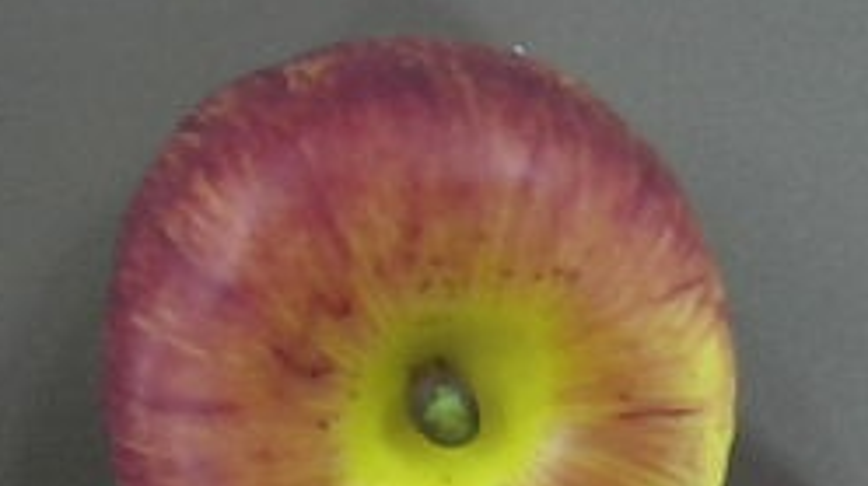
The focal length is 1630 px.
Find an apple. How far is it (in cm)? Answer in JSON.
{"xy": [418, 344], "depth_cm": 16.1}
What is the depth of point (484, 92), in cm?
16.3
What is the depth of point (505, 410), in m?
0.162
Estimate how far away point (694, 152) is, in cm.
21.8
